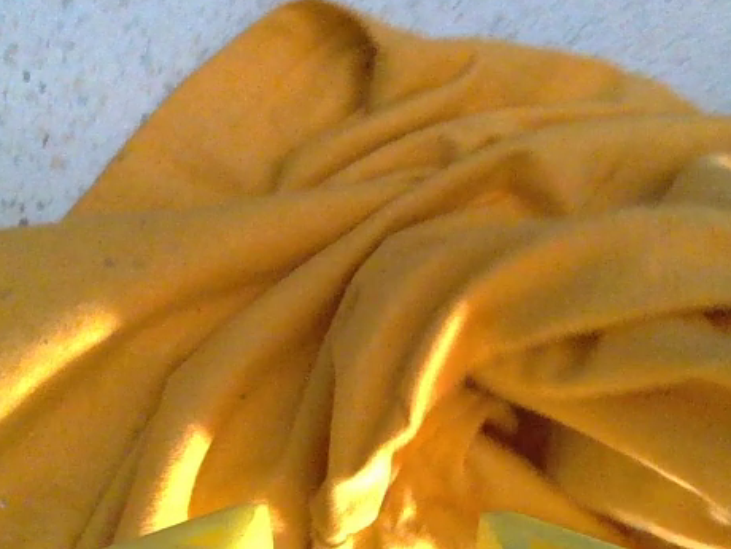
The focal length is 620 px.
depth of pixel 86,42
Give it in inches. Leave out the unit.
7.8
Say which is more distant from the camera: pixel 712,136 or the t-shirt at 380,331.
pixel 712,136
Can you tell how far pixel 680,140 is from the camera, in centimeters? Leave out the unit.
22.5
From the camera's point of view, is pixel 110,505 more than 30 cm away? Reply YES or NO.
NO
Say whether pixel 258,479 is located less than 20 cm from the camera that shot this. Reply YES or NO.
YES
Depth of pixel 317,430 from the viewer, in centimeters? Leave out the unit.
15.5
